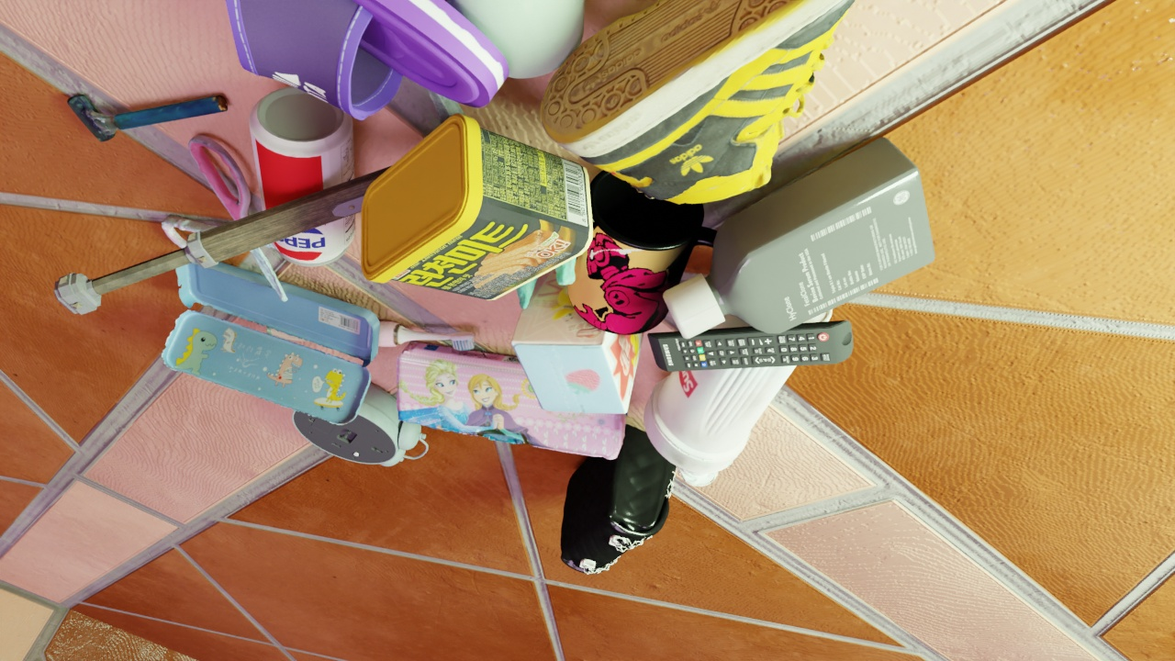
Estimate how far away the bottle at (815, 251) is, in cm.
56.0
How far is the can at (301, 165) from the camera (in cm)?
64.1
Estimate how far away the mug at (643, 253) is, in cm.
61.3
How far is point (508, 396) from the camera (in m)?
0.806
